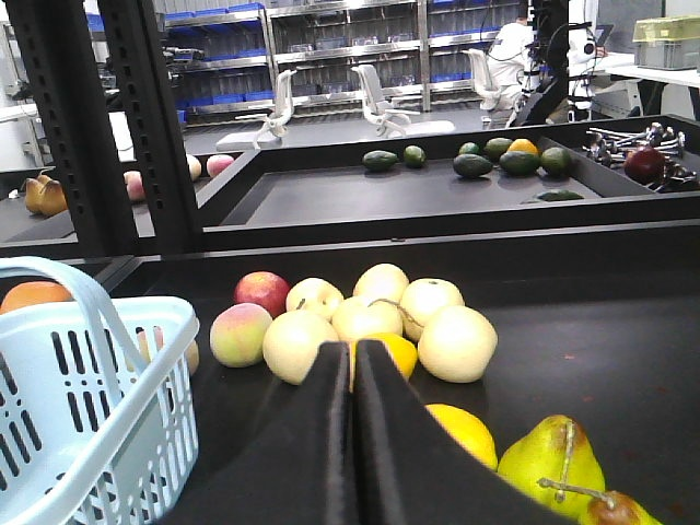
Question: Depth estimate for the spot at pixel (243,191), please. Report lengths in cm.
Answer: 136.2

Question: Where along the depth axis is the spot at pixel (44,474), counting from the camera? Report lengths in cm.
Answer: 50.9

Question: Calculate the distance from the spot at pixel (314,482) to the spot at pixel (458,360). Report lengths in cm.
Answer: 50.6

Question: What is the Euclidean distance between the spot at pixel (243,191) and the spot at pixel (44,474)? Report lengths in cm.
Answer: 92.2

